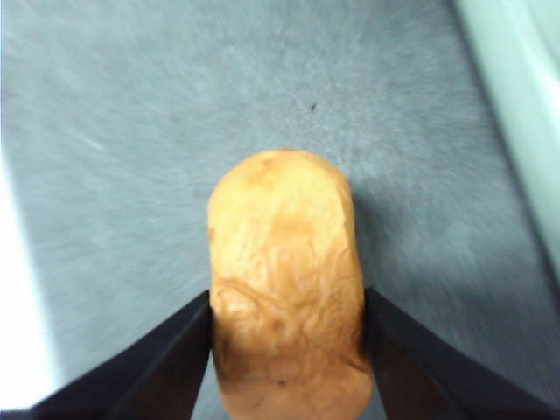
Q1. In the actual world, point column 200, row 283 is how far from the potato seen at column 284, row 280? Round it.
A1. I get 3 inches.

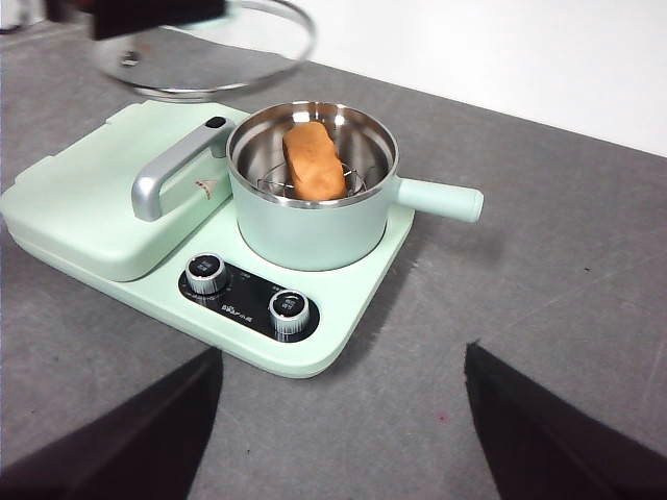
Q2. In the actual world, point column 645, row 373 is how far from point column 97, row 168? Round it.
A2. I get 22 inches.

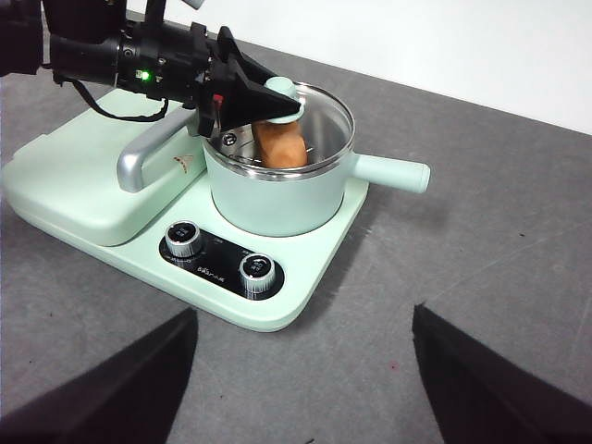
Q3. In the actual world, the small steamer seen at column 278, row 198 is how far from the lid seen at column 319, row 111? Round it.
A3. I get 5 inches.

